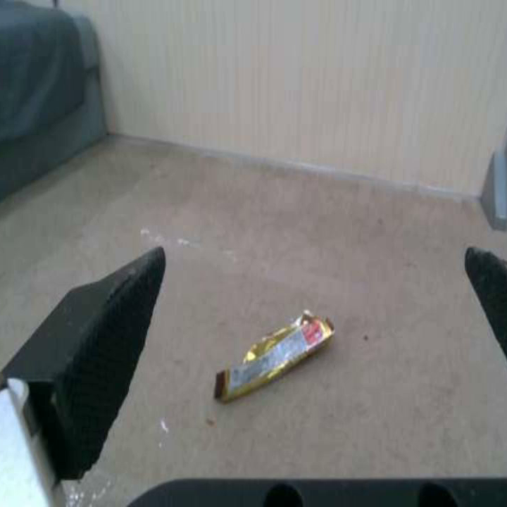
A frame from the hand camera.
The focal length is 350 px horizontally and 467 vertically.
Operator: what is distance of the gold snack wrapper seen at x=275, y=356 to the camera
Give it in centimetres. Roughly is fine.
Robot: 50 cm.
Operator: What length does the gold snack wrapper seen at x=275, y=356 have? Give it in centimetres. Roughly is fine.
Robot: 19 cm.
